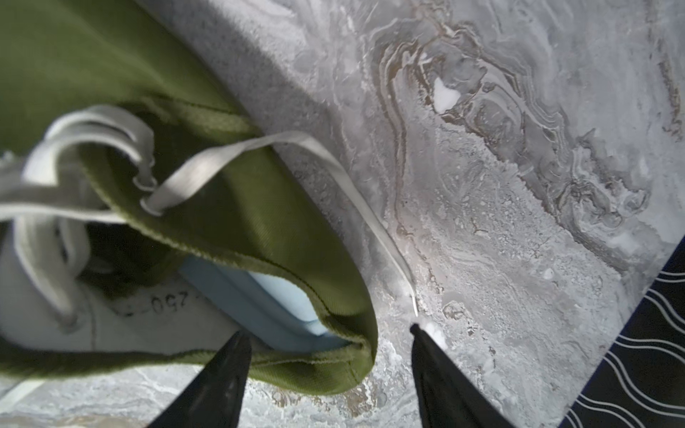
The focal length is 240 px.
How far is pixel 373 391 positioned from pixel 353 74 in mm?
235

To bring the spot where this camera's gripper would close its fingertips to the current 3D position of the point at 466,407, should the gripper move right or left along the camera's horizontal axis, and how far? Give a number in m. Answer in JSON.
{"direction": "right", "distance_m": 0.033}

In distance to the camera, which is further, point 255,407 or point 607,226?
point 607,226

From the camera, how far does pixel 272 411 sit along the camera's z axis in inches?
7.65

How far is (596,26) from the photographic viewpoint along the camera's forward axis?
180 mm

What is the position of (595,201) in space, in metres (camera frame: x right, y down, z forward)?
(0.238, -0.006, 0.215)

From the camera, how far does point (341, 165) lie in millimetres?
161

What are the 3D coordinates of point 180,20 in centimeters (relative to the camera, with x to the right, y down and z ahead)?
(-8.1, -9.4, 12.7)

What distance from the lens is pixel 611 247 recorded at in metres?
0.231

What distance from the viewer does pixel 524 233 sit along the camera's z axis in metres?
0.206

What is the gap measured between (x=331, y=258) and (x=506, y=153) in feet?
0.530

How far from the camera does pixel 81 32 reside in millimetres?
91

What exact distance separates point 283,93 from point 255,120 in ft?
0.074

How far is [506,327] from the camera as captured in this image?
0.222m

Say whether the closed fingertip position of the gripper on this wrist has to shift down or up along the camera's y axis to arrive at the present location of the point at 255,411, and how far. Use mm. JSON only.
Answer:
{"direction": "down", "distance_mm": 100}

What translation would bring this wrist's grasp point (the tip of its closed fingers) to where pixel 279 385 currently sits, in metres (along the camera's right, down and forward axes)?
(-0.029, 0.039, 0.036)

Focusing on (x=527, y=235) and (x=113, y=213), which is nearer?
(x=113, y=213)

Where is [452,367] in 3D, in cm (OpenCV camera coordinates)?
(3.7, 4.5, 7.3)

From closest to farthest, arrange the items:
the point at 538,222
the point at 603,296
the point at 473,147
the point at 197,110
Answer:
the point at 197,110 < the point at 473,147 < the point at 538,222 < the point at 603,296

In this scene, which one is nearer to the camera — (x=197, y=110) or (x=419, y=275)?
(x=197, y=110)

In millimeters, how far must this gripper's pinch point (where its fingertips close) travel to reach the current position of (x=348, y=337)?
38

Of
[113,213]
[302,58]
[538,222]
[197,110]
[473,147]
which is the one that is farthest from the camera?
[538,222]

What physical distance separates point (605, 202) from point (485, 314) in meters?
0.147

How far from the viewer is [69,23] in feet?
0.294

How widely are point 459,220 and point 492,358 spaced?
0.457 feet

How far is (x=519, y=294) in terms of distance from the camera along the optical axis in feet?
0.716

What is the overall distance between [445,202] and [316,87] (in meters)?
0.121
